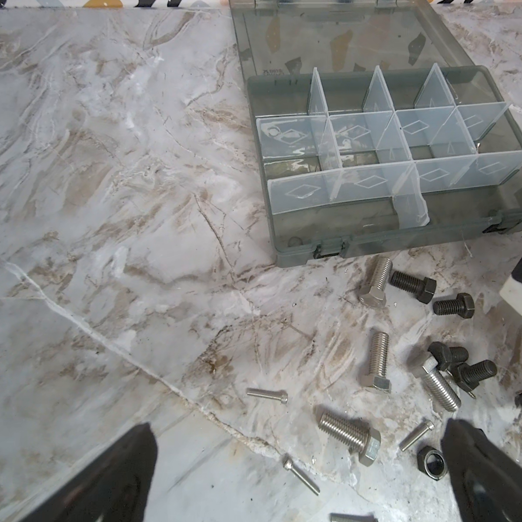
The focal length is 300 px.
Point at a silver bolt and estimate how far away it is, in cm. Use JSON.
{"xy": [305, 479], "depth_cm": 24.0}
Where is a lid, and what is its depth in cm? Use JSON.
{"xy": [296, 37], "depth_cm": 41.8}
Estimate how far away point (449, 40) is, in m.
0.412
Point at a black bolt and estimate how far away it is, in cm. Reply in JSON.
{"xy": [421, 287], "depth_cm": 29.3}
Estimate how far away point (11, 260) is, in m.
0.276
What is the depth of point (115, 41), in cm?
37.8
